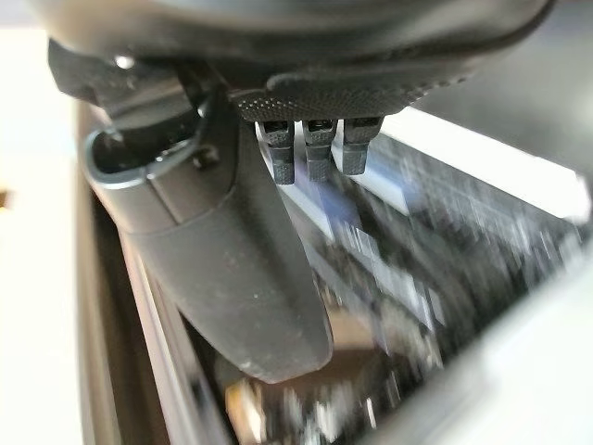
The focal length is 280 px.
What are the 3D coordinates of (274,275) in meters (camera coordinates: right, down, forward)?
(-0.005, 0.010, 0.066)

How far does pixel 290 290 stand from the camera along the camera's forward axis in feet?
0.231

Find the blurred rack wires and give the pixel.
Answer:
(417, 278)

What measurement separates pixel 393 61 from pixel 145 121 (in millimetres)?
44

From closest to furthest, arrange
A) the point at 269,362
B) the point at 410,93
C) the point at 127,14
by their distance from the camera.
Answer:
the point at 127,14 → the point at 410,93 → the point at 269,362

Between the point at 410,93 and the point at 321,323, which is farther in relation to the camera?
the point at 321,323

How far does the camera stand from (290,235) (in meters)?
0.071

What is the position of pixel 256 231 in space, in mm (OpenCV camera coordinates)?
(-8, 0, 58)

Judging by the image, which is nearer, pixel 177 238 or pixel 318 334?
pixel 177 238

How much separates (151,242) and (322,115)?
0.176 ft

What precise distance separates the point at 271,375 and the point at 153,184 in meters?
0.069

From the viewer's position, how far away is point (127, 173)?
48mm

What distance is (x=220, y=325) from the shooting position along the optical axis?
7.0cm

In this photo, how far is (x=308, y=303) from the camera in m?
0.078

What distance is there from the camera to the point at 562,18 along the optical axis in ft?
0.461

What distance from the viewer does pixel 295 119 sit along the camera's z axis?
0.081 metres

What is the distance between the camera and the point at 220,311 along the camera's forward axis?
67 mm
